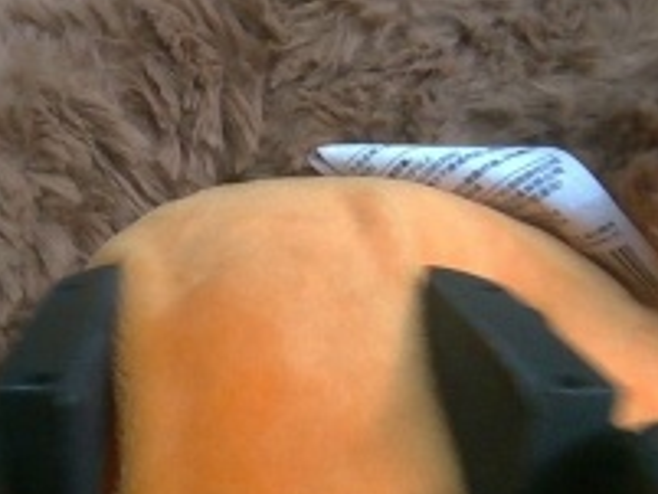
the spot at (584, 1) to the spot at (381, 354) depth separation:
7 centimetres
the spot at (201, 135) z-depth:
14 centimetres
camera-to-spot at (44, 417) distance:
7 centimetres
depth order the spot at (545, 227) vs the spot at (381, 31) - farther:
the spot at (381, 31)
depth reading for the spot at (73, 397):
7 centimetres
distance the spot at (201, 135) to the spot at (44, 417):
9 centimetres
